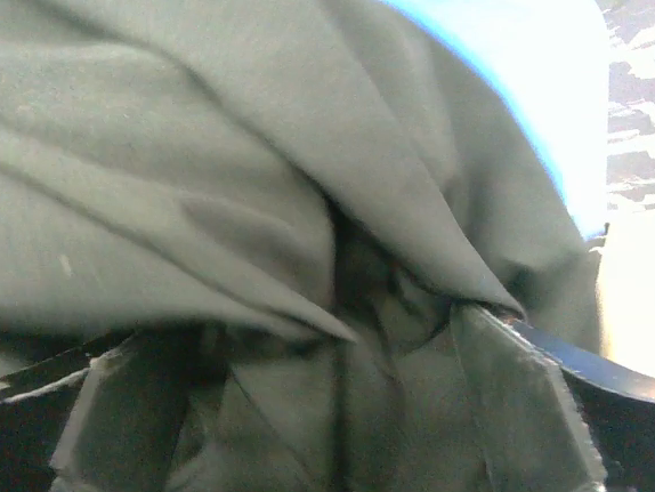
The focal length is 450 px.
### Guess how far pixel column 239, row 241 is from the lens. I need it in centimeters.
It's roughly 11 centimeters from the lens.

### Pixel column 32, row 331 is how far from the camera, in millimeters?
The camera is 91 millimeters from pixel column 32, row 331.

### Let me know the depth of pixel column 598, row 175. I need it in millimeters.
Depth: 245 millimeters.

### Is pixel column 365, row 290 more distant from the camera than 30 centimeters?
no

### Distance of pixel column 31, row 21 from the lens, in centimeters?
11 centimeters or so.

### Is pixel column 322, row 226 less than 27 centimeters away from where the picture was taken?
yes

